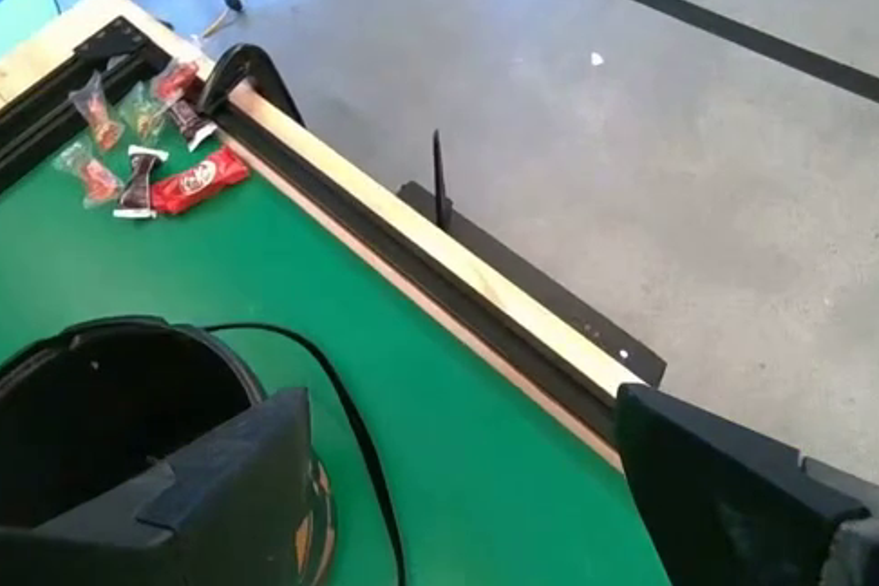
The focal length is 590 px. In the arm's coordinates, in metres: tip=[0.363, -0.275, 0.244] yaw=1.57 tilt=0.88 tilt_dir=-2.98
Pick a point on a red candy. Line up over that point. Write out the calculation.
Red candy: pixel (192, 187)
Where the gripper would land: (521, 557)
Offset right in the image ~ -0.235 m
Offset up in the image ~ 0.274 m
Image right, in the arm's axes = (cos(yaw), sin(yaw)) = (cos(1.57), sin(1.57)) = (0.001, 1.000)
Image up, in the arm's axes = (-sin(yaw), cos(yaw)) = (-1.000, 0.001)
Move = offset right * image right + offset up * image up = -0.235 * (0.001, 1.000) + 0.274 * (-1.000, 0.001) = (-0.274, -0.235) m
Goal = tip + move = (0.363, -0.275) + (-0.274, -0.235) = (0.089, -0.510) m
Distance to move = sqrt((-0.274)**2 + (-0.235)**2) = 0.361 m
Lined up before moving (within 0.02 m)? 0.361 >= 0.02, so no
